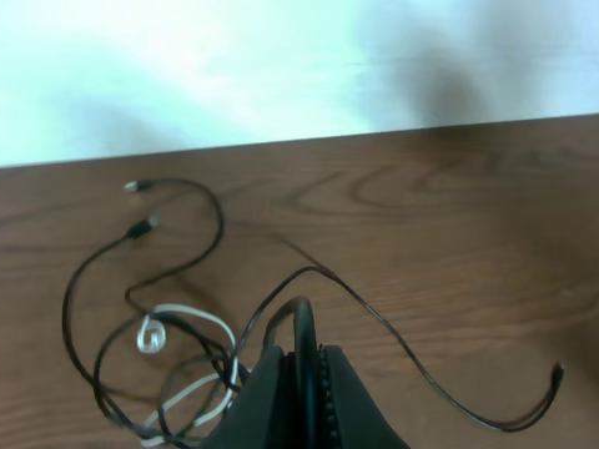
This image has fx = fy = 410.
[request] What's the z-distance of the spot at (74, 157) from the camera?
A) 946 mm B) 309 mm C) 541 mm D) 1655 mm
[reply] C)
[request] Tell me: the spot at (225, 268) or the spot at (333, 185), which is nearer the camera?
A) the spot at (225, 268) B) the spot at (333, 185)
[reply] A)
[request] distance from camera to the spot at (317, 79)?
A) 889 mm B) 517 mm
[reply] B)
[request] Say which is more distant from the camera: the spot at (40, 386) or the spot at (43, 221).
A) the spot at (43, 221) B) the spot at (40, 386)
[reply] A)
